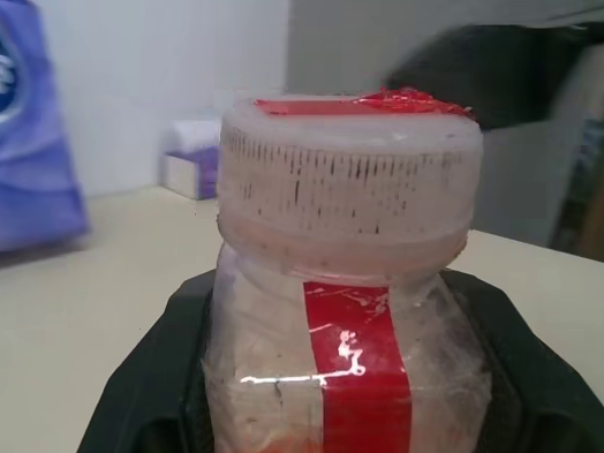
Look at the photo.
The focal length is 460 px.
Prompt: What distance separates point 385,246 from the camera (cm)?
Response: 6.0

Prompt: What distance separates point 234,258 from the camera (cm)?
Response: 7.0

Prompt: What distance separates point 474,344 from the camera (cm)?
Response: 6.8

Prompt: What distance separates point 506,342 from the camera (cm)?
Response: 6.8

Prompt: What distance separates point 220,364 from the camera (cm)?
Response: 6.2

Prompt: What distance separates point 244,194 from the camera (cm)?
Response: 6.2

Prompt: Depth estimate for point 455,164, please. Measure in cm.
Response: 5.9

